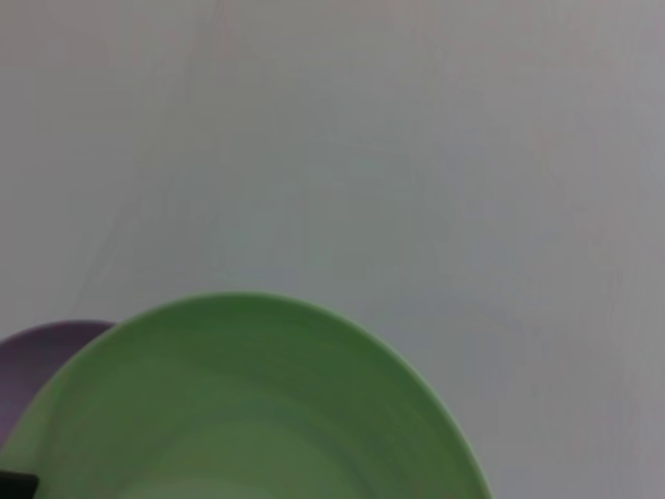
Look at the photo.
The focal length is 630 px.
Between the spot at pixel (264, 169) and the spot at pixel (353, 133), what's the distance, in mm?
Roughly 90 mm.
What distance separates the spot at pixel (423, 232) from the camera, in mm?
About 559 mm from the camera.
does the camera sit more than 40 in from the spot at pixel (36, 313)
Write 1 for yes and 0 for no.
0
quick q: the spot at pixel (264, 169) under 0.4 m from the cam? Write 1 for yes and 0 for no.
0
